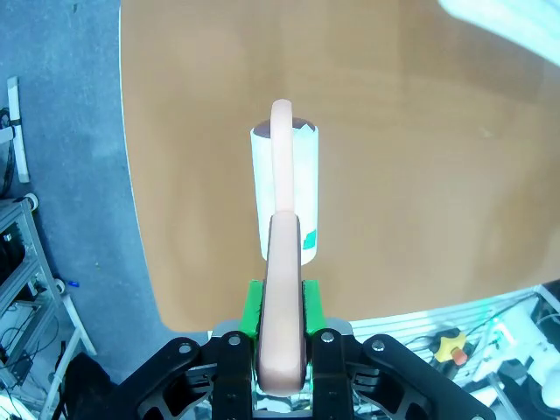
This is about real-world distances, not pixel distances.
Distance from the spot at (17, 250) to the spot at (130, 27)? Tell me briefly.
Around 1377 mm, point to point.
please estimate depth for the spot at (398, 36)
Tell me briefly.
Estimated at 384 mm.
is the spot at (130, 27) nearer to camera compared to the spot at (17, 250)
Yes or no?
yes
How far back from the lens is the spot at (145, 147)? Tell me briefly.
The spot at (145, 147) sits about 418 mm away.
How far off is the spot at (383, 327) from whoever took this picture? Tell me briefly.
Somewhere near 726 mm.
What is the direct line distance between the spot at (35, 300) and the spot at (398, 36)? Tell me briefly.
1781 mm or so.
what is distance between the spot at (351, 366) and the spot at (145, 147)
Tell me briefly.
It comes to 414 mm.
